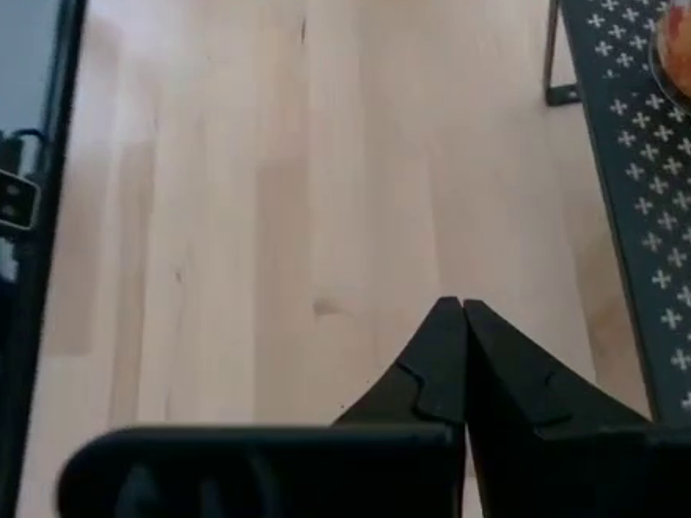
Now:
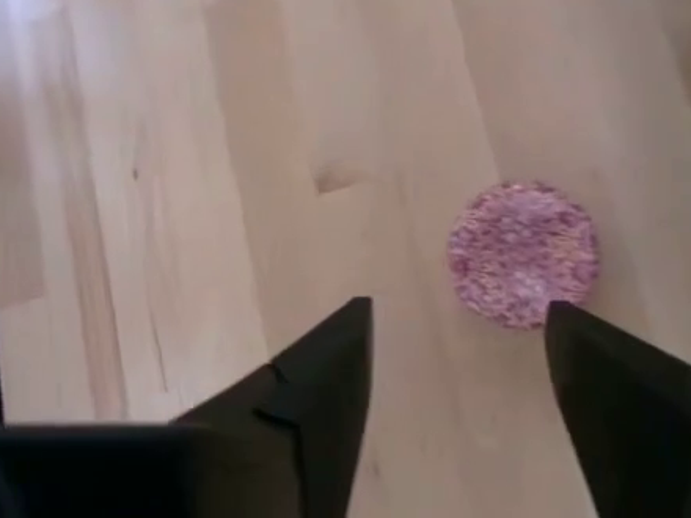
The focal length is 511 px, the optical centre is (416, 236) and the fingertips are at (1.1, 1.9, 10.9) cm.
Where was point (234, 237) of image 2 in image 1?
[245, 336]
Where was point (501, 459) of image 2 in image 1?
out of view
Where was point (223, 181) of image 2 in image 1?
[245, 293]
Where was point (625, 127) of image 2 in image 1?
[538, 314]
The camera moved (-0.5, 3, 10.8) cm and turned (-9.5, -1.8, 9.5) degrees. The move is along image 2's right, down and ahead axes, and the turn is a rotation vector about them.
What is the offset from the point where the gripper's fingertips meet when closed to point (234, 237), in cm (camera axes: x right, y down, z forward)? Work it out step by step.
Match in image 1: (245, 336)
Lens distortion: small
Without the rotation = (245, 336) rotated by (9.5, 1.8, -9.5) degrees = (278, 274)
Parallax in x = 278 - 234 = 44 px
Pixels from centre = 278 - 416 = -138 px
Depth = (focal length · move right - pixels from centre · move ahead) / parallax = (511 · (-0.5) - (-138) · 10.8) / 44 = (-255.5 - (-1490.4)) / 44 = 1234.9 / 44 = 28.1 cm
Right of the camera = (x - centre x) · depth / focal length = (234 - 416) · 28.1 / 511 = -10.0 cm
Down from the camera = (y - centre y) · depth / focal length = (237 - 236) · 28.1 / 511 = 0.1 cm
From the fingertips = (right, down, depth) - fingertips = (-10.0, 0.1, 28.1) - (1.1, 1.9, 10.9) = (-11.1, -1.8, 17.2) cm
Between the fingers? no
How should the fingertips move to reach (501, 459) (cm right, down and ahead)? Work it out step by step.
Match in image 1: out of view, so can't triangulate
Depth ≈ 24.0 cm
Right of the camera = (x - centre x) · depth / focal length = (501 - 416) · 24.0 / 511 = 4.0 cm
Down from the camera = (y - centre y) · depth / focal length = (459 - 236) · 24.0 / 511 = 10.5 cm
From the fingertips = (right, down, depth) - fingertips = (4.0, 10.5, 24.0) - (1.1, 1.9, 10.9) = (2.9, 8.6, 13.1) cm
Between the fingers? no
